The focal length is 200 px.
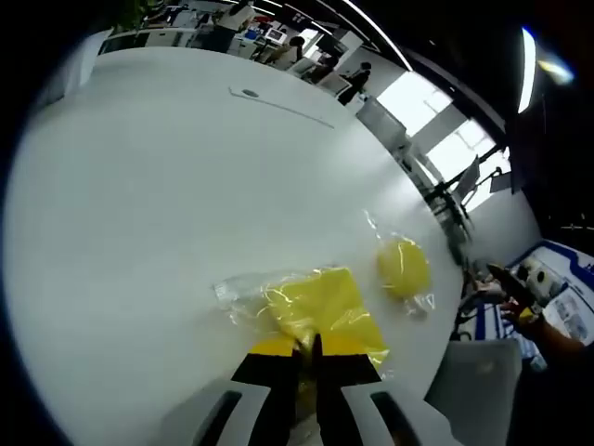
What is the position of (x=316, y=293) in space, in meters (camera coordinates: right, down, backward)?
(0.005, 0.029, -0.109)

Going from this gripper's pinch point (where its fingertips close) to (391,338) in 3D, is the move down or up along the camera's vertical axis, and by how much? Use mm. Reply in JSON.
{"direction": "down", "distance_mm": 58}

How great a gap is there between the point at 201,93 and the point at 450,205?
0.909 meters

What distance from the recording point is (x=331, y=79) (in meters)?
2.006

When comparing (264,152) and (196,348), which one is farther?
(264,152)

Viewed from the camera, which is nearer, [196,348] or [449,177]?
[196,348]

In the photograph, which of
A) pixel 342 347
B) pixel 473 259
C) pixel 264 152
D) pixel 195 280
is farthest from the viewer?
pixel 473 259

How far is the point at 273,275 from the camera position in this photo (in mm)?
148

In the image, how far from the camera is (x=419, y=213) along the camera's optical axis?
0.513 metres

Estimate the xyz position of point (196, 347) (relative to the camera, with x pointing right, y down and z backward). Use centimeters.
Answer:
(-6.6, 6.3, -9.0)

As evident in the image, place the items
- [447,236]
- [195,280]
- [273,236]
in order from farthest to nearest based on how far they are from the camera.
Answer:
[447,236]
[273,236]
[195,280]

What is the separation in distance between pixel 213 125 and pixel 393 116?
1.441m

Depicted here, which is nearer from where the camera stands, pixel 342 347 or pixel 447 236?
pixel 342 347

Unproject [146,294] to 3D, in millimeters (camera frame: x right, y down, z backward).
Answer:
(-98, 32, -86)

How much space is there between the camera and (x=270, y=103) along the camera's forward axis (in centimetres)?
31.8

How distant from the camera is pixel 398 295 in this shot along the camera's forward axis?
0.221 m

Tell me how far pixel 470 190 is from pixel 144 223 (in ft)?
4.036

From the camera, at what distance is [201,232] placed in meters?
0.129

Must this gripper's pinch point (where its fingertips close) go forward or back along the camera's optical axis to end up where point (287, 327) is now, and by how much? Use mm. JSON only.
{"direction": "back", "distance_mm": 26}

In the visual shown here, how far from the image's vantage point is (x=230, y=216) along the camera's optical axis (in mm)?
151

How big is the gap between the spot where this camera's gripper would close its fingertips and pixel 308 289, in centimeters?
2.9

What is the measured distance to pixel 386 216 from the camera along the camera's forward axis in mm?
334

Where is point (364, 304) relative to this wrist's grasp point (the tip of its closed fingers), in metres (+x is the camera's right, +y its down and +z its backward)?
(0.061, 0.014, -0.065)

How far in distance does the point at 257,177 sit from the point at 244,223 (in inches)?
2.51

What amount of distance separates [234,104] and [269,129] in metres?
0.083

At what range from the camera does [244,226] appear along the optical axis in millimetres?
155

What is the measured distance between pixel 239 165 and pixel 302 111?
0.991 ft
